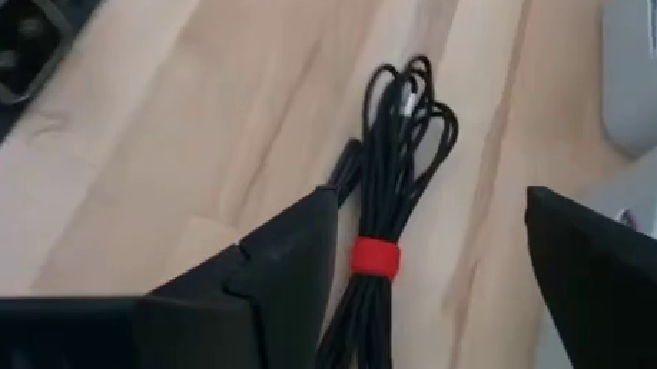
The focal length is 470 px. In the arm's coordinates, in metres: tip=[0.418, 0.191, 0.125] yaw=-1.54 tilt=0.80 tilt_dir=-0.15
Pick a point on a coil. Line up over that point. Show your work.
Coil: at (387, 175)
Spot straight below the gripper: (363, 266)
Offset right in the picture ≈ 0.010 m
Offset up in the picture ≈ 0.042 m
Picture right, in the arm's axes = (cos(yaw), sin(yaw)) = (cos(-1.54), sin(-1.54)) = (0.031, -1.000)
Picture up, in the arm's axes = (-sin(yaw), cos(yaw)) = (1.000, 0.031)
Move = offset right × picture right + offset up × picture up = 0.010 × (0.031, -1.000) + 0.042 × (1.000, 0.031) = (0.042, -0.009) m
New position = tip + move = (0.418, 0.191) + (0.042, -0.009) = (0.460, 0.182) m
Length of the move = √(0.042² + (-0.009)²) = 0.043 m
Lined up already (within 0.02 m)? 0.043 ≥ 0.02, so no
